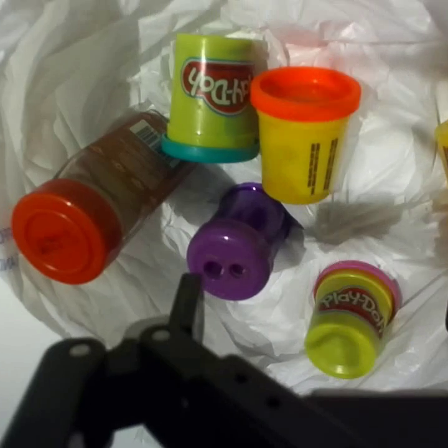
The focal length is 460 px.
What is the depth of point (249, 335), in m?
0.32
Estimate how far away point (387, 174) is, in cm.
24.5
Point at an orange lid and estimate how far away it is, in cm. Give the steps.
Pixel: (66, 224)
Edges: (30, 193), (104, 267)
Span in pixels = √((104 - 30)² + (267 - 193)²) = 105 px
Physical span ≈ 4.1 cm
Distance from the camera = focal length × physical span / span in pixels = 460 × 4.1 / 105 = 18.0 cm
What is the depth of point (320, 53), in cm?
21.6
